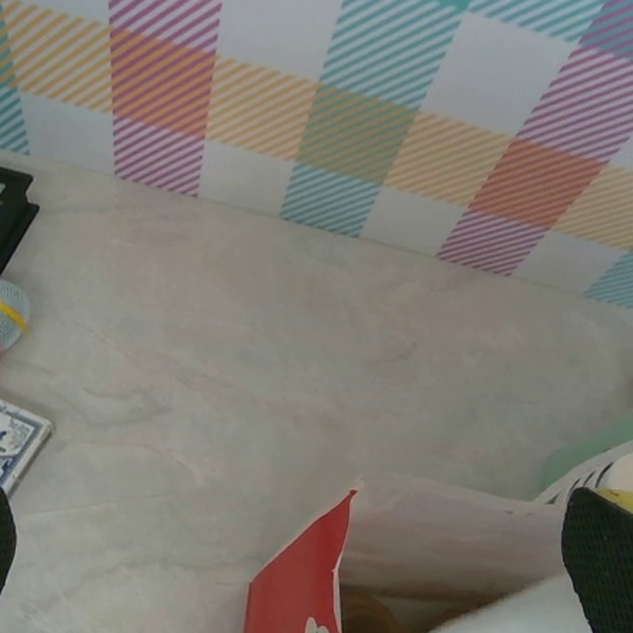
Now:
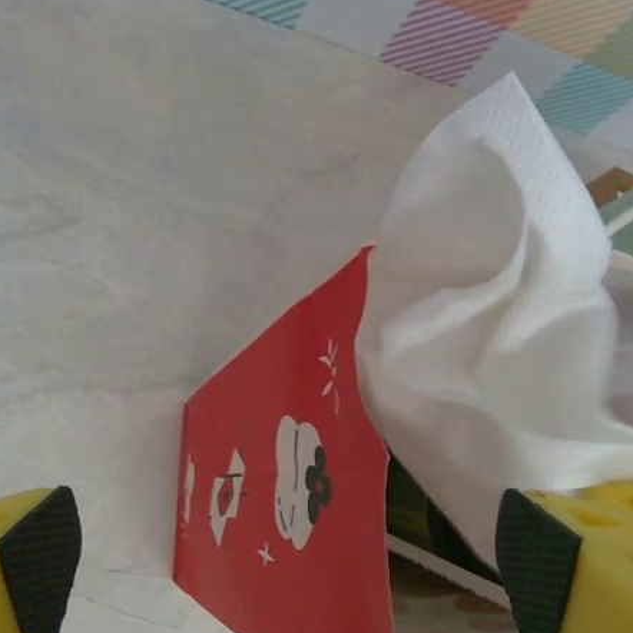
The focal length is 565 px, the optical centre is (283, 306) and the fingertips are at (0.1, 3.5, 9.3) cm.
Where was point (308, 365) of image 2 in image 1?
[325, 575]
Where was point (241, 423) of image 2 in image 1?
[283, 616]
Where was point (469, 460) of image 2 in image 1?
out of view
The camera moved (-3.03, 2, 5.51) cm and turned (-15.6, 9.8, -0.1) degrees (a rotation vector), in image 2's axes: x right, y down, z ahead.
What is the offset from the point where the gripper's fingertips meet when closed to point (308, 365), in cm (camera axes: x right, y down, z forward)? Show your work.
Match in image 1: (325, 575)
Lens distortion: small
Without the rotation = (325, 575) rotated by (15.6, -9.8, 0.1) degrees = (228, 404)
Shift in x = 228 - 308 = -80 px
Pixels from centre = 228 - 283 = -55 px
Depth = (focal length * move right - pixels from centre * move ahead) / shift = (565 * (-3.03) - (-55) * 5.51) / (-80) = (-1711.95 - (-303.05)) / (-80) = -1408.9 / (-80) = 17.6 cm
Right of the camera = (x - centre x) * depth / focal length = (308 - 283) * 17.6 / 565 = 0.8 cm
Down from the camera = (y - centre y) * depth / focal length = (365 - 306) * 17.6 / 565 = 1.8 cm
From the fingertips = (right, down, depth) - fingertips = (0.8, 1.8, 17.6) - (0.1, 3.5, 9.3) = (0.7, -1.7, 8.3) cm
Is that point where the fingertips would close? no
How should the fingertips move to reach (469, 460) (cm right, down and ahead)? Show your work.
Match in image 1: out of view, so can't triangulate
Depth ~ 12.0 cm
Right of the camera = (x - centre x) * depth / focal length = (469 - 283) * 12.0 / 565 = 4.0 cm
Down from the camera = (y - centre y) * depth / focal length = (460 - 306) * 12.0 / 565 = 3.3 cm
From the fingertips = (right, down, depth) - fingertips = (4.0, 3.3, 12.0) - (0.1, 3.5, 9.3) = (3.9, -0.2, 2.7) cm
Is that point where the fingertips would close? no
